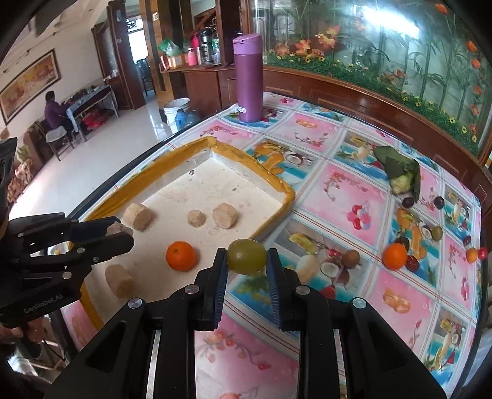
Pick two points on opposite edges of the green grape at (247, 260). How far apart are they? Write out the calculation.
Physical size ≈ 2.3 cm
Edges: (247, 238), (247, 274)
Size in the image = 274 - 238 = 36 px
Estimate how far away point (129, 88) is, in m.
2.594
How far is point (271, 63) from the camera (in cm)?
106.0
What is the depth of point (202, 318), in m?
0.064
